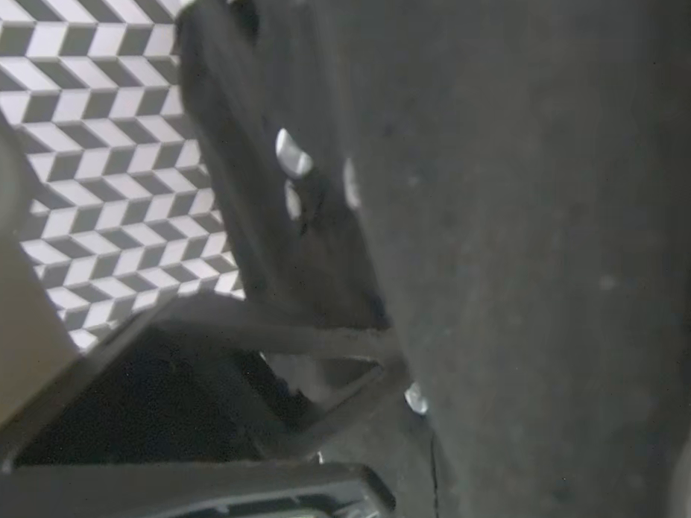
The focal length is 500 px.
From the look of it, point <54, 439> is 0.132 m from the camera.
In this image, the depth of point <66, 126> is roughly 0.529 m.
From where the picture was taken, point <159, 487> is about 0.119 m away.
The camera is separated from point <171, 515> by 0.115 m.
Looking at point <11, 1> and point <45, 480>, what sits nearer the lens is point <45, 480>.
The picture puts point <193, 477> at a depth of 0.121 m.
